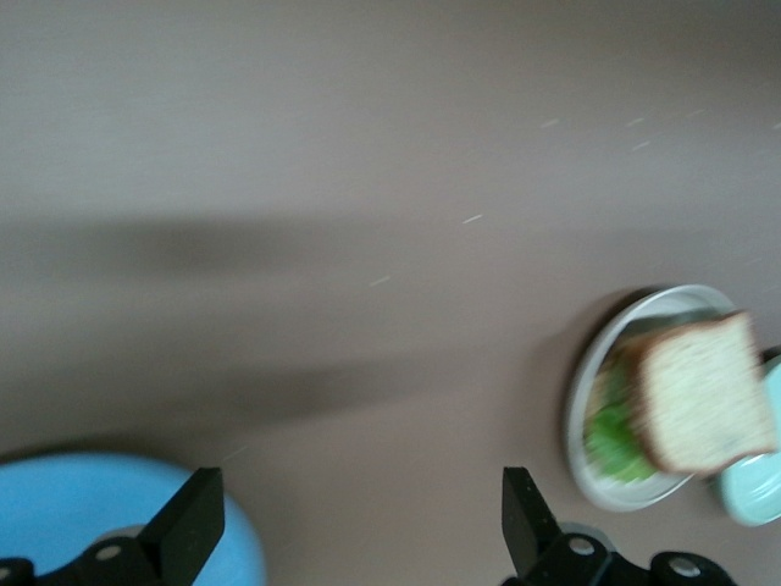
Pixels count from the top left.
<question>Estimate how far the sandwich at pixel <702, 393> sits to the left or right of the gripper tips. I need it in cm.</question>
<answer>The lateral shift required before the jaws line up with the sandwich at pixel <702, 393> is 25.0 cm to the right.</answer>
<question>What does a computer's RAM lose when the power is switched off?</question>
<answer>The data stored in it</answer>
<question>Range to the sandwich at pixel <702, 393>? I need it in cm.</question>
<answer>From the lens, the sandwich at pixel <702, 393> is about 36.5 cm away.</answer>
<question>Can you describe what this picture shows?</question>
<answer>A robot gripper's two black fingers reach in over a grey-brown surface, with a bread slice and some green leaf on a pale plate at the right, a teal dish beside it, and a blue rounded object at the lower left.</answer>
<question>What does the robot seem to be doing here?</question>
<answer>It seems to be handling food, perhaps making or moving a sandwich, though the photo alone doesn't make this certain.</answer>
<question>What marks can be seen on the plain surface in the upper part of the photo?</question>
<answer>There are a few short, thin, light streaks on it.</answer>
